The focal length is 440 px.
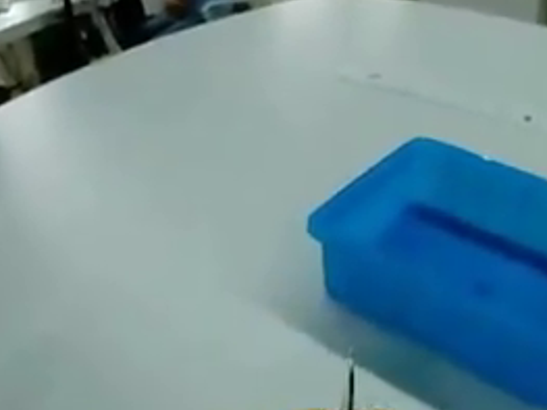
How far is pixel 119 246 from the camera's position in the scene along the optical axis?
0.306 metres

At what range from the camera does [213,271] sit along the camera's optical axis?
278mm

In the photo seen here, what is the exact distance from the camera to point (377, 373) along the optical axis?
0.205 meters

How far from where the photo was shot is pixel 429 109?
441 millimetres

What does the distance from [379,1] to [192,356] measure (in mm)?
978

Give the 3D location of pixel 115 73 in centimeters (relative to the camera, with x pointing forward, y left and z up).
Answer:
(65.0, 25.7, 20.4)

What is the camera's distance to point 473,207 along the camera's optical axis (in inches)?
10.64

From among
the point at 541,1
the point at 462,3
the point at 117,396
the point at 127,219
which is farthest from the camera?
the point at 462,3

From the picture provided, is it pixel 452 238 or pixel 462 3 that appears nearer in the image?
pixel 452 238

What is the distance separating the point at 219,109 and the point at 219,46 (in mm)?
269

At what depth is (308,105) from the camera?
1.543ft

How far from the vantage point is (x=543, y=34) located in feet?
2.319

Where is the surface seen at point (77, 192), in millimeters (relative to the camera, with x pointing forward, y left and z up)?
(373, 178, 10)

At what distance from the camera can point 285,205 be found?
1.074 ft

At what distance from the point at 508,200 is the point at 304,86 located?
32.3 centimetres

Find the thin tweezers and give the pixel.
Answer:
(350, 392)

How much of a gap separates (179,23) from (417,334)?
203.2 centimetres

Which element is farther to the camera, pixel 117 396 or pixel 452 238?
pixel 452 238
